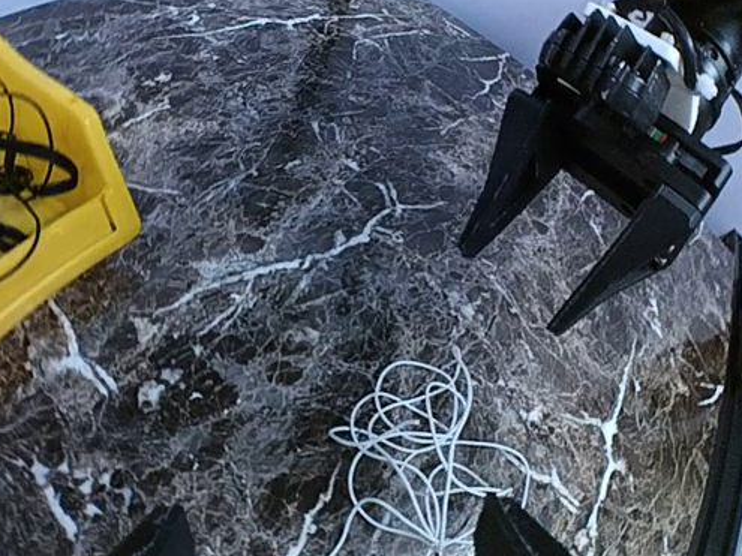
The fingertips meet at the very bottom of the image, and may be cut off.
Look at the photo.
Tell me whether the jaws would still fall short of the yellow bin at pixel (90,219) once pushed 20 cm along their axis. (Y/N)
N
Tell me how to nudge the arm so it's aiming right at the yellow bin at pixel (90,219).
Left 11.6 cm and up 1.0 cm
